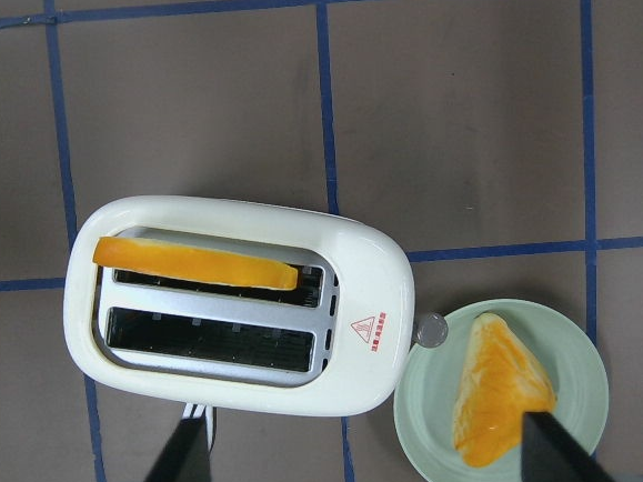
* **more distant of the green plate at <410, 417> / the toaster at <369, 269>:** green plate
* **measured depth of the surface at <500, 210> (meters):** 0.480
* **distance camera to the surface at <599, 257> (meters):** 0.485
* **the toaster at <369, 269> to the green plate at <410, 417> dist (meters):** 0.234
